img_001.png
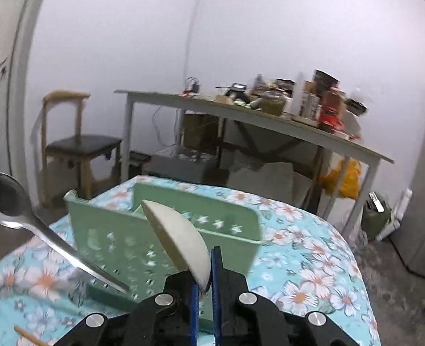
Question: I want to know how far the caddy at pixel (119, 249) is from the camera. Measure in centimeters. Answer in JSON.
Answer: {"answer_cm": 19.3}

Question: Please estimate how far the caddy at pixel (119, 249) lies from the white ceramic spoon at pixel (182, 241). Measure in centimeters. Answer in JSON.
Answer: {"answer_cm": 13.1}

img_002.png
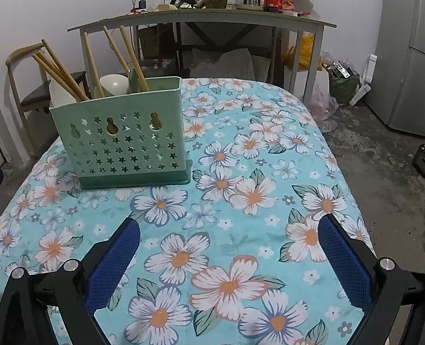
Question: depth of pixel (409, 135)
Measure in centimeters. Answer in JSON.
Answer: {"answer_cm": 136.6}

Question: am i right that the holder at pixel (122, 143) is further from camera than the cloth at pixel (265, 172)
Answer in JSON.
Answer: {"answer": false}

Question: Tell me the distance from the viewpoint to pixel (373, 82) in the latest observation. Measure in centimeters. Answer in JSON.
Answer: {"answer_cm": 154.6}

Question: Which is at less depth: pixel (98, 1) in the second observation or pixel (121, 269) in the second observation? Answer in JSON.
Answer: {"answer": "pixel (121, 269) in the second observation"}

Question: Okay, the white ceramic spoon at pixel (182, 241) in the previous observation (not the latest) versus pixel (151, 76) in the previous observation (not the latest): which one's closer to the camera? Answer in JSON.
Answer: {"answer": "white ceramic spoon at pixel (182, 241) in the previous observation (not the latest)"}

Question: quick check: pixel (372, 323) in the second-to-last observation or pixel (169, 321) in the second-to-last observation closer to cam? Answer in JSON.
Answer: {"answer": "pixel (169, 321) in the second-to-last observation"}

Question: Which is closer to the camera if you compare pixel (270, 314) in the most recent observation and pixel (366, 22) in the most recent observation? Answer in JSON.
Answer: {"answer": "pixel (270, 314) in the most recent observation"}

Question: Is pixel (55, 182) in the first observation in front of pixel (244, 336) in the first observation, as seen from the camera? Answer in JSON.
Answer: {"answer": false}

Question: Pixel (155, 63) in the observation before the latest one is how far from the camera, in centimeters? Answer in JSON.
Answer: {"answer_cm": 183.9}

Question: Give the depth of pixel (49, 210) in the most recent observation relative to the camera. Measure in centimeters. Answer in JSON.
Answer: {"answer_cm": 27.3}

